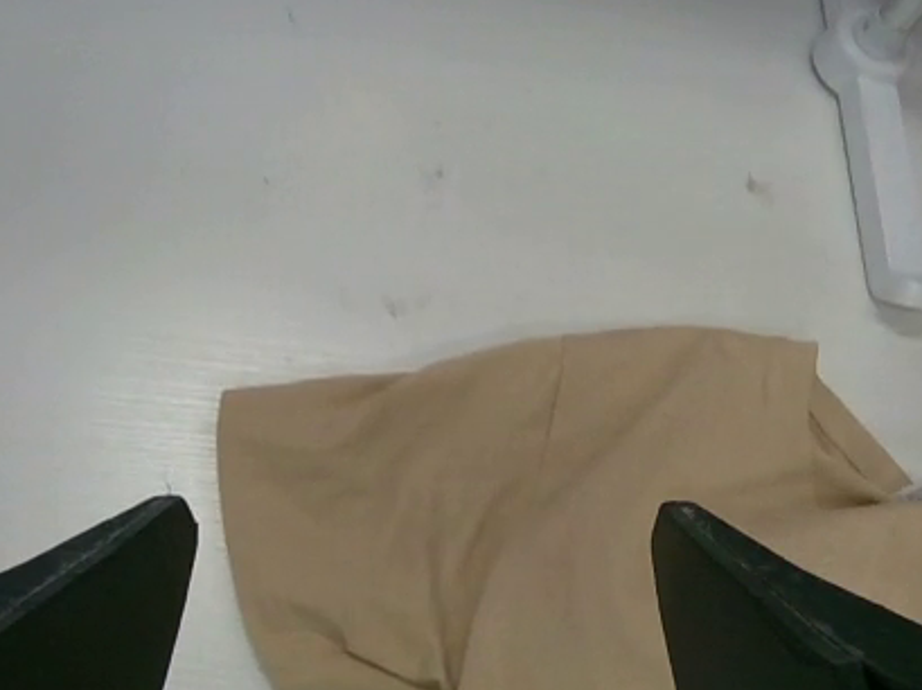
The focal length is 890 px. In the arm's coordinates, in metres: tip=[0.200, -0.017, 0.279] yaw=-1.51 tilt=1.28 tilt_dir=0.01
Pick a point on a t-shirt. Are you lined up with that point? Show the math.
T-shirt: pixel (438, 526)
Going straight down, the gripper lands at: (345, 675)
Gap right in the image ≈ 0.040 m
Gap up in the image ≈ 0.069 m
Image right, in the arm's axes = (cos(yaw), sin(yaw)) = (cos(-1.51), sin(-1.51)) = (0.061, -0.998)
Image up, in the arm's axes = (-sin(yaw), cos(yaw)) = (0.998, 0.061)
Move = gap right × image right + gap up × image up = 0.040 × (0.061, -0.998) + 0.069 × (0.998, 0.061) = (0.071, -0.036) m
Target = tip + move = (0.200, -0.017) + (0.071, -0.036) = (0.271, -0.053) m
Length of the move = √(0.071² + (-0.036)²) = 0.080 m
Lined up (within 0.02 m)? 0.080 ≥ 0.02, so no
